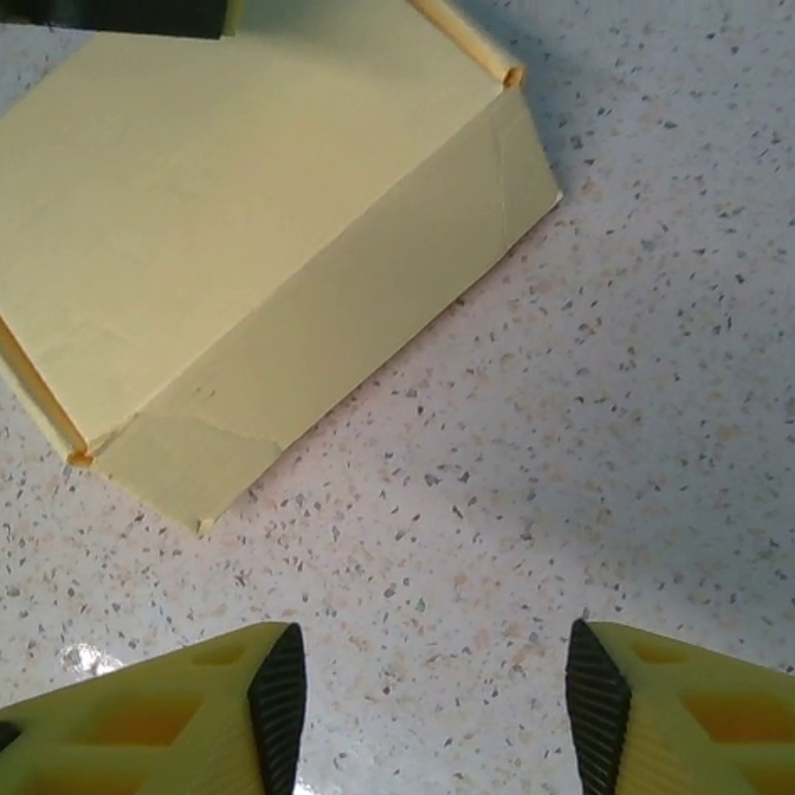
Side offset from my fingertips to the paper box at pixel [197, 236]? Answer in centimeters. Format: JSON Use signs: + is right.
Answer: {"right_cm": -6.1}
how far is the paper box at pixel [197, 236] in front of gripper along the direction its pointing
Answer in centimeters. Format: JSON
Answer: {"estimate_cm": 10.5}
